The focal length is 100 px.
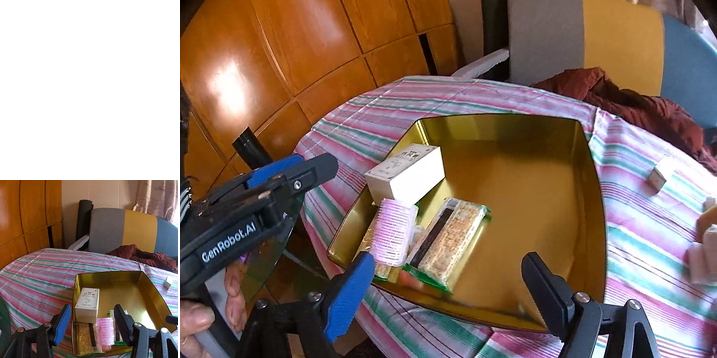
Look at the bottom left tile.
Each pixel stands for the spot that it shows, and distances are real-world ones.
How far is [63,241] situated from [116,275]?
4.258 ft

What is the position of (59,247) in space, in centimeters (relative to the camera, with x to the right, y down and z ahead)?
(-43.2, -32.6, 137.3)

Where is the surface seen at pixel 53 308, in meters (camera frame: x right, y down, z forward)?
(-0.118, 0.127, 0.284)

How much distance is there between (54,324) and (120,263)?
0.486 metres

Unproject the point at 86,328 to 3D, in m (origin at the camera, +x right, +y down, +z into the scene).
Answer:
(-0.007, 0.146, 0.205)

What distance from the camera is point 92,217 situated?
100.2cm

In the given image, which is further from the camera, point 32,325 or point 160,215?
point 160,215

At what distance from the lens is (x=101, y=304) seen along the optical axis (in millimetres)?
296

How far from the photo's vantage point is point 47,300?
31.3 centimetres

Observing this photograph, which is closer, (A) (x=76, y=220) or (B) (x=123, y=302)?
(B) (x=123, y=302)

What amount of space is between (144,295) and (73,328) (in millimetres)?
284

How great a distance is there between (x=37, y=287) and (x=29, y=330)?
0.351 m

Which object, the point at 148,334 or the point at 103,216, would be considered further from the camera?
the point at 103,216

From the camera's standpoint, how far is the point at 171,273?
45.1 centimetres

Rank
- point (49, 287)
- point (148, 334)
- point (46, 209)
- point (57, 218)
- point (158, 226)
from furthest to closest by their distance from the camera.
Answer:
point (57, 218)
point (46, 209)
point (158, 226)
point (49, 287)
point (148, 334)

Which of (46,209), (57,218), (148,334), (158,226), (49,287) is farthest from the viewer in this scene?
(57,218)

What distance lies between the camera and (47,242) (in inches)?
43.28

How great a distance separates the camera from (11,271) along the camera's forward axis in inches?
19.23

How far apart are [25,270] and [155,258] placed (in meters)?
0.880

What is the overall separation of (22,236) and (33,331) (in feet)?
3.057

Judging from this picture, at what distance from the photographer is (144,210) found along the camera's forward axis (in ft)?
2.980

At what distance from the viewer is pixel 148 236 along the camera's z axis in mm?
861

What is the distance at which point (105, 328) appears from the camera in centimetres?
16.8
